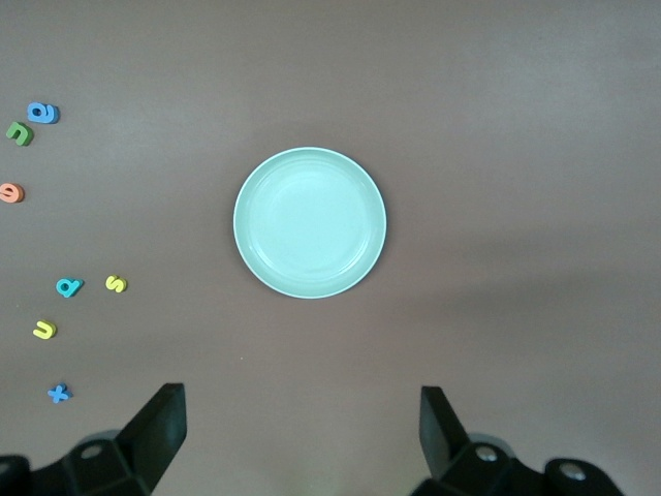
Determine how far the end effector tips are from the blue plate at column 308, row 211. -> ~39.1cm.
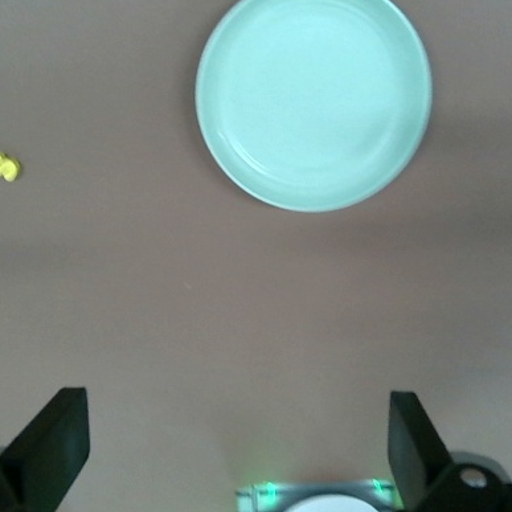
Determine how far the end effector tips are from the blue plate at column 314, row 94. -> ~33.7cm.
